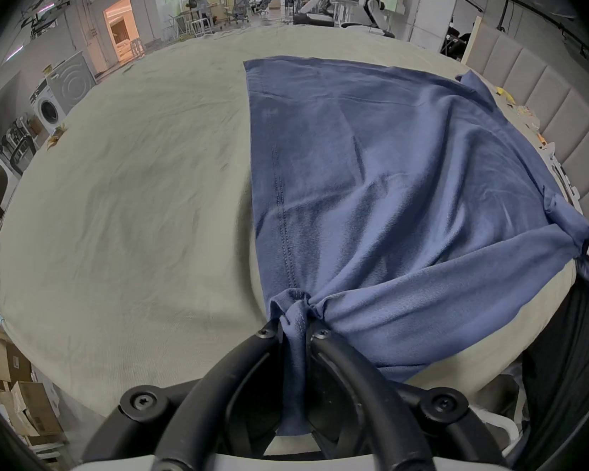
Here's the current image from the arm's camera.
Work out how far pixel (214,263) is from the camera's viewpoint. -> Pixel (214,263) sits about 125 mm away.
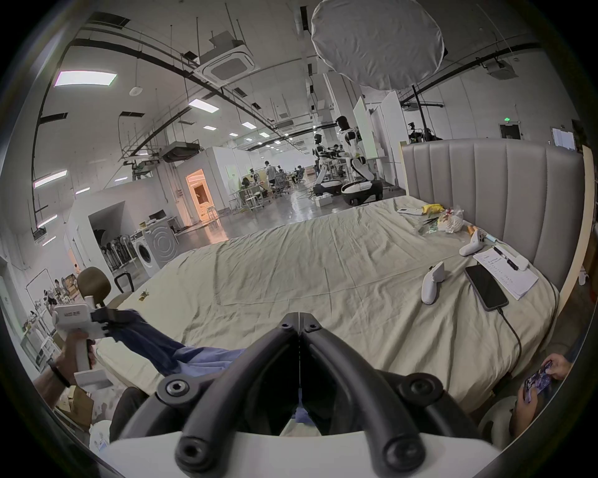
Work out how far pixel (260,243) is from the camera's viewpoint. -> Pixel (260,243) sits about 1014 mm away.
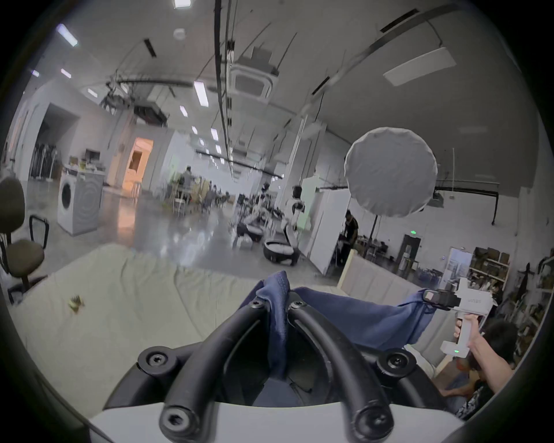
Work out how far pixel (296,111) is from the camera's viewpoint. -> Pixel (296,111) sits about 5537 mm away.
